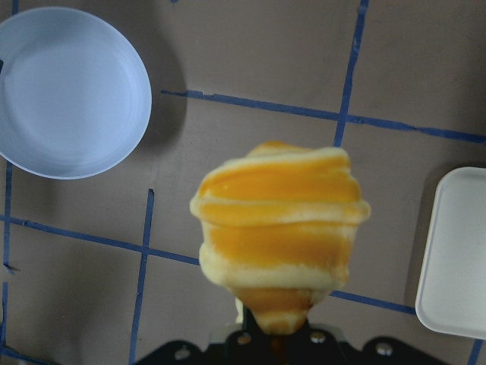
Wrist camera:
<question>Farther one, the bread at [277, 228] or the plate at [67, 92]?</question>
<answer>The plate is the farther one.</answer>
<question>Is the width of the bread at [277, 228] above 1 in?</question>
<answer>Yes.</answer>
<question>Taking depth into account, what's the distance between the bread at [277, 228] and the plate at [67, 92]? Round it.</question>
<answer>About 50 cm, straight-line.</answer>
